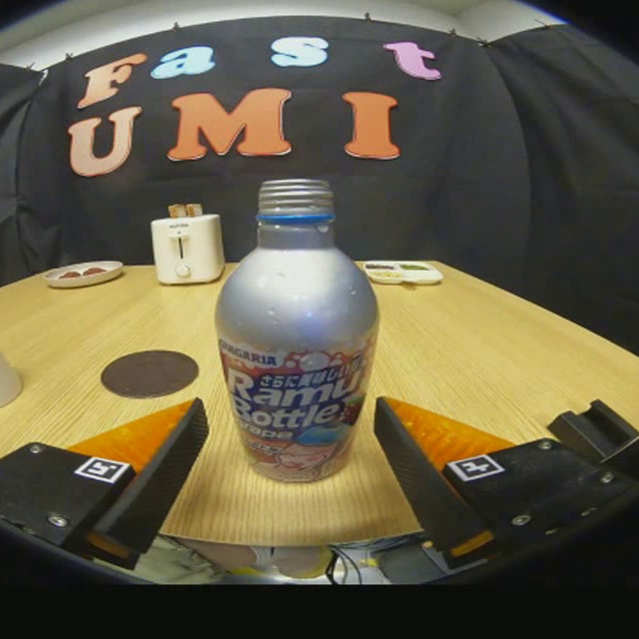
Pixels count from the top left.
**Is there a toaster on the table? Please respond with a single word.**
Yes

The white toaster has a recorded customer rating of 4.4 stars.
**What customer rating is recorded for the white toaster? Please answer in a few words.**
4.4 stars

**Calculate the distance from the oblong tray at (401,272) to the bottle at (296,319). Tell me briefly.**
It comes to 54.0cm.

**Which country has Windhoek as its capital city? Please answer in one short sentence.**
Windhoek is the capital of Namibia.

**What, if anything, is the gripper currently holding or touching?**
Nothing; its jaws are open

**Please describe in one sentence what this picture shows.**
A silver Ramu Bottle stands between the open jaws of a gripper on a wooden table, with a white toaster, dishes and a dark round mat nearby, and colourful letters on a black curtain behind.

**How far should the jaws open to grab the bottle at (296,319)? Tell me briefly.**
Probably around 5.9cm.

